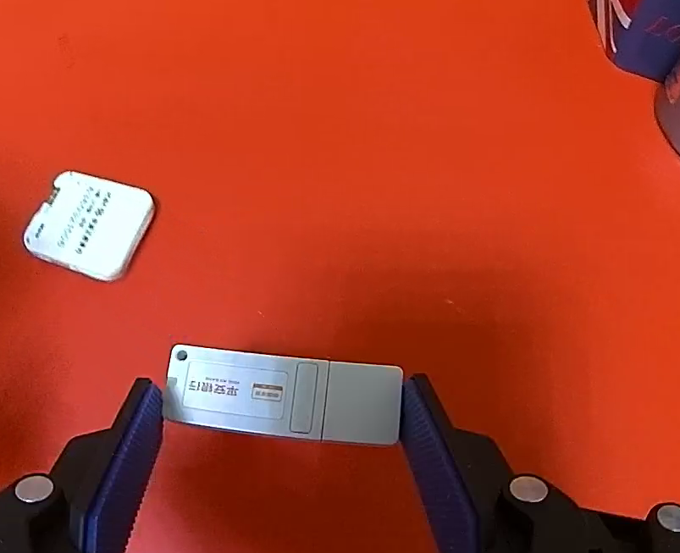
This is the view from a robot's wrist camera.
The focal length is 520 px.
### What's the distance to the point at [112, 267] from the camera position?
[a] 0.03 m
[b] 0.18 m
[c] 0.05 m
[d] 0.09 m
[b] 0.18 m

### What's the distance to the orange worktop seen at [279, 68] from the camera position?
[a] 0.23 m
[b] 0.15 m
[a] 0.23 m

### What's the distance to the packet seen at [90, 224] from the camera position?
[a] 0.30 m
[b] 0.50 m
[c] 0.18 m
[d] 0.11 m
[c] 0.18 m

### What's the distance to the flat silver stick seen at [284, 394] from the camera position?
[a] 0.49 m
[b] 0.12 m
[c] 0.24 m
[b] 0.12 m

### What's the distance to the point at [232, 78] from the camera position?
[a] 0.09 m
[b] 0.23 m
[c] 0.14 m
[b] 0.23 m

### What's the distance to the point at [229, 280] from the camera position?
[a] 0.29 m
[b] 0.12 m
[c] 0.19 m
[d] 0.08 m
[c] 0.19 m

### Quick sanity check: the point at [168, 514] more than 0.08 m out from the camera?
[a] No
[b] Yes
[b] Yes

